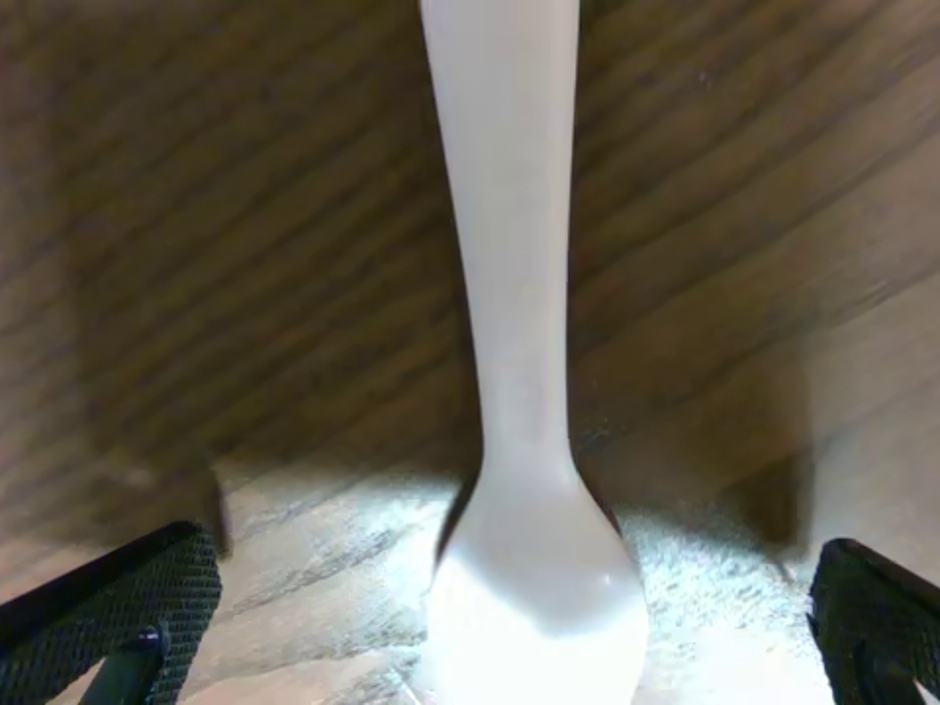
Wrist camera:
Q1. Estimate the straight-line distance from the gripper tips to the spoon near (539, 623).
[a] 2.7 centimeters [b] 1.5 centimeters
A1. [b]

